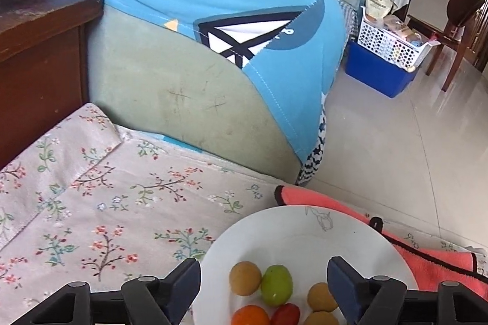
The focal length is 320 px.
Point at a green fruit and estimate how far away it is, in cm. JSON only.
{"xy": [278, 284], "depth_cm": 25.1}
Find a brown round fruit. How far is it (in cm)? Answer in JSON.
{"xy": [244, 275], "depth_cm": 25.4}
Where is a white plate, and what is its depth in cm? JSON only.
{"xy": [299, 238], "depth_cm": 31.2}
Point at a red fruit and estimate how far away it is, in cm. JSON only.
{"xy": [285, 319], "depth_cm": 23.6}
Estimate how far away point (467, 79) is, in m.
2.855
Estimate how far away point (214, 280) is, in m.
0.261
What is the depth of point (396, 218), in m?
0.917
